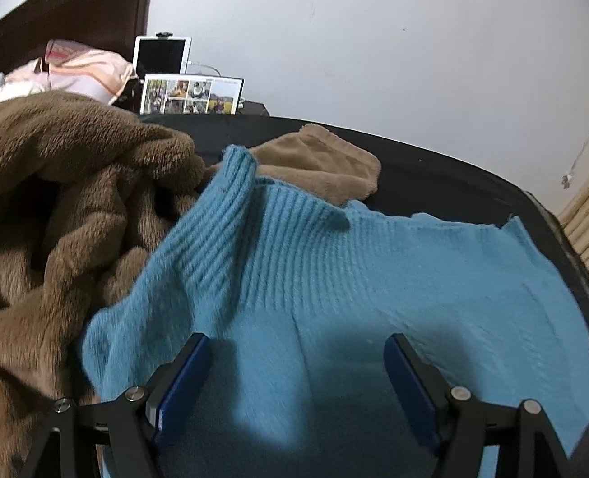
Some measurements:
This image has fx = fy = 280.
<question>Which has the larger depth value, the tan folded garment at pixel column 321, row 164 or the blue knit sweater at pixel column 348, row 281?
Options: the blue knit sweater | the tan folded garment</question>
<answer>the tan folded garment</answer>
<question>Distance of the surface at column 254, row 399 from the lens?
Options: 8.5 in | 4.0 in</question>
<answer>4.0 in</answer>
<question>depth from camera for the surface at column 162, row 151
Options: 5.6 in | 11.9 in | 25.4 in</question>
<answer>5.6 in</answer>
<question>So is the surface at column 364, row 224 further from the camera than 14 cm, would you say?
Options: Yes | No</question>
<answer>Yes</answer>
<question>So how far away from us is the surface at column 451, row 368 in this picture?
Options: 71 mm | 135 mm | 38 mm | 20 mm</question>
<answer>135 mm</answer>
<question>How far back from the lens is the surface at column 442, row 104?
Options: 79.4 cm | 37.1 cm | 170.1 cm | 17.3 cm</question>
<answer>79.4 cm</answer>
